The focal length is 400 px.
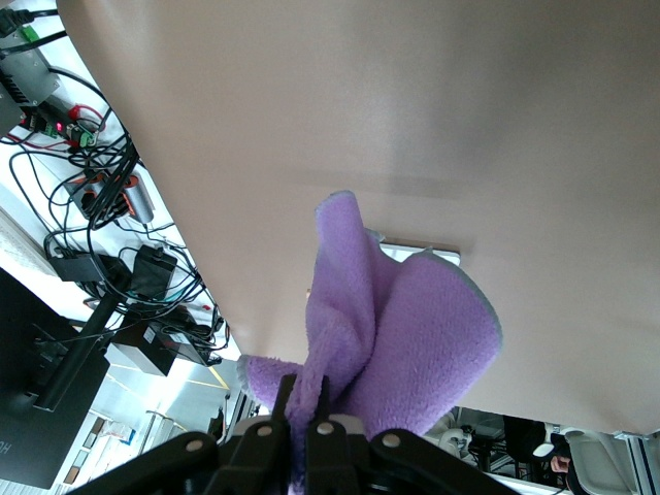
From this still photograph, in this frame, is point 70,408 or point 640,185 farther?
point 70,408

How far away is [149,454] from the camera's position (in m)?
0.105

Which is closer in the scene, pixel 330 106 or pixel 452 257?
pixel 330 106

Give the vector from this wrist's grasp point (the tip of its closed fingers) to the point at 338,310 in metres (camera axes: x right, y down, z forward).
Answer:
(0.014, -0.032, 0.018)

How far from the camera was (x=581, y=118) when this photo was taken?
37.8 cm

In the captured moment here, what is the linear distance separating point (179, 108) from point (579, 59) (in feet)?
1.423

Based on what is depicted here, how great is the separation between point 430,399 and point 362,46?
340 millimetres

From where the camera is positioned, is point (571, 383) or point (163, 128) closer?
point (163, 128)

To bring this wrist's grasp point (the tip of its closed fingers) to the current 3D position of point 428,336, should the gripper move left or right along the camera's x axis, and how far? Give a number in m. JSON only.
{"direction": "right", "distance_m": 0.051}

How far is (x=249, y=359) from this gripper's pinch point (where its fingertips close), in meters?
0.033

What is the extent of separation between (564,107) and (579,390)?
59.4 centimetres

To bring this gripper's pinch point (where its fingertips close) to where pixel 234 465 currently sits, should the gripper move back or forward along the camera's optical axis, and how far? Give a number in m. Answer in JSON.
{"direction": "back", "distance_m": 0.068}

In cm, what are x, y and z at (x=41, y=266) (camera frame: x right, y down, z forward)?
(-73.9, 4.4, 100.4)

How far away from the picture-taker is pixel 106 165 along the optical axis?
2.095ft

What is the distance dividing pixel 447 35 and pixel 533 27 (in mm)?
71

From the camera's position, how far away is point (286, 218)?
597 mm

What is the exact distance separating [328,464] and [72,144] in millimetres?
710

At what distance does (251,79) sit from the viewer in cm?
44.2

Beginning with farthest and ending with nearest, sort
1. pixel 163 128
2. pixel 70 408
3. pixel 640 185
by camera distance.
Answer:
pixel 70 408, pixel 163 128, pixel 640 185

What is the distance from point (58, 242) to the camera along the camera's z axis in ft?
2.939

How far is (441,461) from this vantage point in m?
0.100

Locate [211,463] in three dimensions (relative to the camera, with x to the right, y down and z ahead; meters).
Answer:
(-0.033, 0.058, 0.107)

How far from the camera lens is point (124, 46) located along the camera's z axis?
0.453 m

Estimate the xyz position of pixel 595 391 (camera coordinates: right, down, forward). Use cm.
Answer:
(48.6, 26.3, 73.0)

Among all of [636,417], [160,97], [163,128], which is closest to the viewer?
[160,97]

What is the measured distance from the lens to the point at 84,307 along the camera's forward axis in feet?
3.887

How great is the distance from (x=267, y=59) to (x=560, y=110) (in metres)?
0.297
